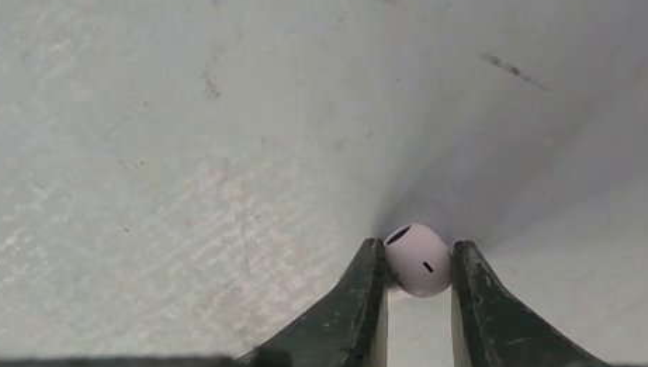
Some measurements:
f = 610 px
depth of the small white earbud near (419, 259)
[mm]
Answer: It's about 142 mm away.
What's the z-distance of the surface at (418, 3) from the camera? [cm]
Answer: 12.5 cm.
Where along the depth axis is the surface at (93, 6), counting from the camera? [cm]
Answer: Roughly 13.3 cm from the viewpoint.
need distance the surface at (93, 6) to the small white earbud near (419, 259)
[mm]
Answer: That's roughly 89 mm.
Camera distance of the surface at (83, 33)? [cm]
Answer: It's 13.6 cm away.
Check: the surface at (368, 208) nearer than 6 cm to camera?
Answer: No.
